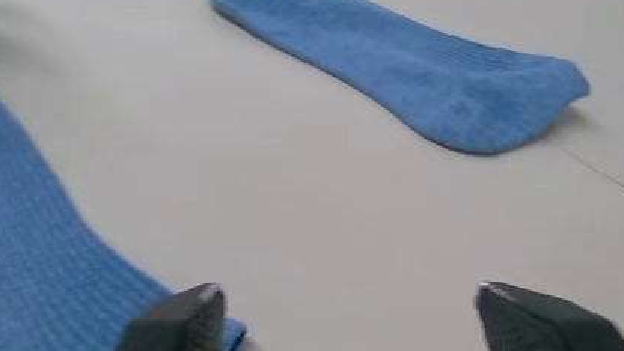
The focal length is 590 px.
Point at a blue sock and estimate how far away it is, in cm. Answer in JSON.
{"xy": [475, 98], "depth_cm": 27.6}
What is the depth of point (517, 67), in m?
0.294
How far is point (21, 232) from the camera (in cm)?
20.6
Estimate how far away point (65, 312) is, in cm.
18.2
